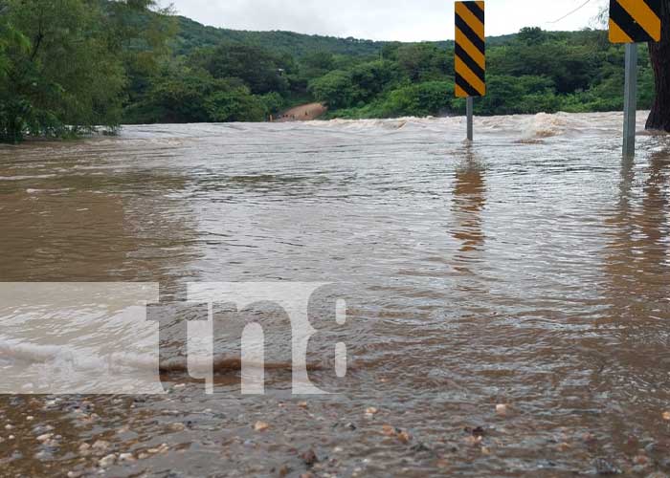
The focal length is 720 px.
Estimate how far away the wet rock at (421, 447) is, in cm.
126.9
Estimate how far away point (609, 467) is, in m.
1.182
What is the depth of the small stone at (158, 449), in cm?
127.8
